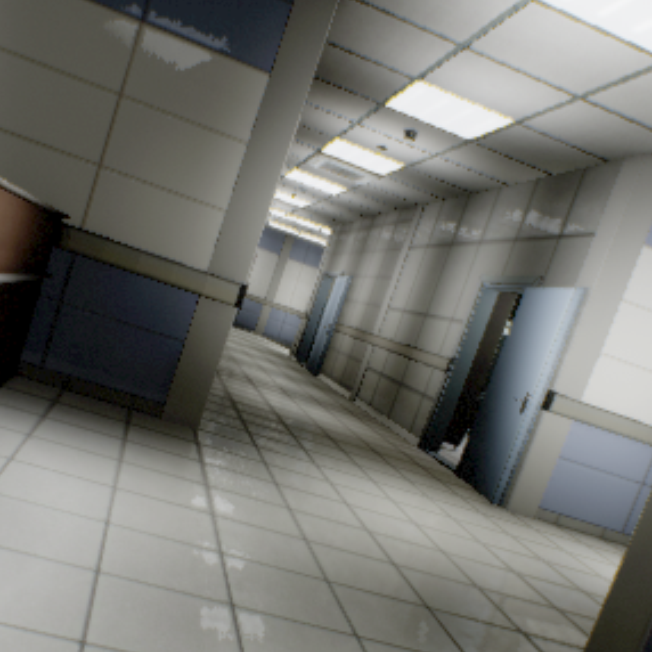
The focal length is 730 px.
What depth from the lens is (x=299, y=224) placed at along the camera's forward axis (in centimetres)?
1979

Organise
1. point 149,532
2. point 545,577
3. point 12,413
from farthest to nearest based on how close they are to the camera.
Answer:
1. point 545,577
2. point 12,413
3. point 149,532

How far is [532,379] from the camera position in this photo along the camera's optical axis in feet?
21.9

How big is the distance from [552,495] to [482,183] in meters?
4.21

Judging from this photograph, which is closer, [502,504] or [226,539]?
[226,539]

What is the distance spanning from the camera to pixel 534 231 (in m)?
8.09

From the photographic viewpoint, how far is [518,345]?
7245 mm

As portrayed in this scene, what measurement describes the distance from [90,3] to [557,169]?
485 centimetres

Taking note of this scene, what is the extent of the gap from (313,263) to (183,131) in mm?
18608

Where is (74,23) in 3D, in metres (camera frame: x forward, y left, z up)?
(5.08, 1.72, 2.01)

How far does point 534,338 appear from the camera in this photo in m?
6.96

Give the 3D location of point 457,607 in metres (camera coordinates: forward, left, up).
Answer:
(3.41, -0.62, -1.36)

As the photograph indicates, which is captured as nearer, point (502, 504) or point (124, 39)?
point (124, 39)

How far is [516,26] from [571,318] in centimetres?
252

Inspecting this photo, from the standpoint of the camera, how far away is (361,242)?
48.7 ft

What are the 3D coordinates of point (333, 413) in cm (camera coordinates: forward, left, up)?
(942, -8, -118)

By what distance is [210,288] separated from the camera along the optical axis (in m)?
5.36

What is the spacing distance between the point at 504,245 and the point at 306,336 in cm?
879

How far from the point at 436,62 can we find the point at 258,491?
3824 mm

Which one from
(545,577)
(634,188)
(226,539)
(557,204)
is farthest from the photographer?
(557,204)

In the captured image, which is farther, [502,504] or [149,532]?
[502,504]

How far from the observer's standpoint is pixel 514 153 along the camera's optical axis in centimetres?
782

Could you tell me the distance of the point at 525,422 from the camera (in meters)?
6.55
